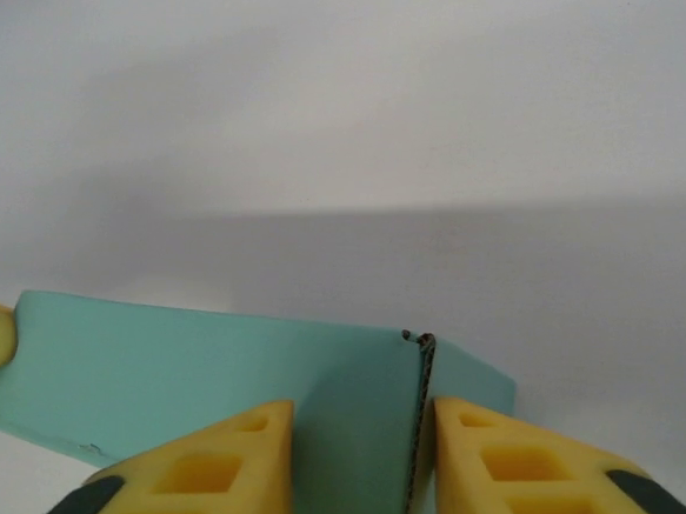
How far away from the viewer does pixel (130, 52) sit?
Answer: 37.4 cm
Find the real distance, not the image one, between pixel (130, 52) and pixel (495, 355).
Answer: 36.8 cm
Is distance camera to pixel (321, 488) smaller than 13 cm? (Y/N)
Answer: Y
